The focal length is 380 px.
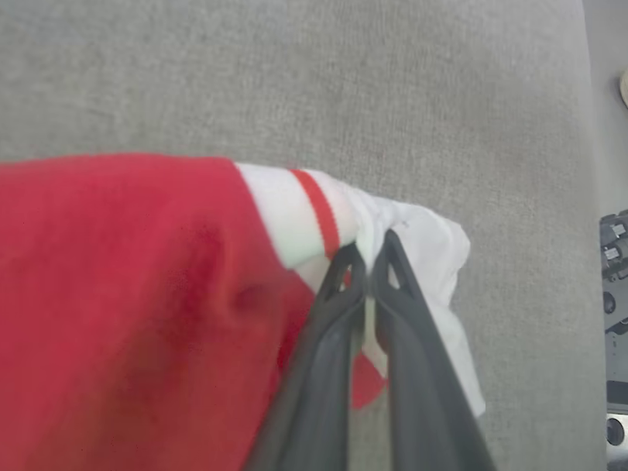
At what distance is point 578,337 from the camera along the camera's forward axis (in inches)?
6.92

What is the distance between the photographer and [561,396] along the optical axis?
166 mm

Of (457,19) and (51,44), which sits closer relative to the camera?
(51,44)

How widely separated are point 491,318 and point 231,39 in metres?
0.17

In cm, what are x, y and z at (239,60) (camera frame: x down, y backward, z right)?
(-7.6, -16.6, -3.2)

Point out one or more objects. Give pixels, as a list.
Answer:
- garment (85, 293)

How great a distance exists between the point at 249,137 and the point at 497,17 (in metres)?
0.18

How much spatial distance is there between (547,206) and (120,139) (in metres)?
0.20

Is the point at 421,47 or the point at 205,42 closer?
the point at 205,42

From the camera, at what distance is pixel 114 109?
0.15 metres

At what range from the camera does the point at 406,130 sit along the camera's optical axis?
0.574 ft

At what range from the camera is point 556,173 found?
0.635 feet

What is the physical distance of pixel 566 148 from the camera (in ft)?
0.66

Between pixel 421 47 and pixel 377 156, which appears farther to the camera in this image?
pixel 421 47

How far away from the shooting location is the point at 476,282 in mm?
165

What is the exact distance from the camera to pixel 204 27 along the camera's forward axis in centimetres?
16.8

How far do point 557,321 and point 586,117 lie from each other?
0.452 feet

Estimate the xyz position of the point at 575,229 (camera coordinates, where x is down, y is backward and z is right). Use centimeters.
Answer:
(-0.3, -18.9, 14.6)
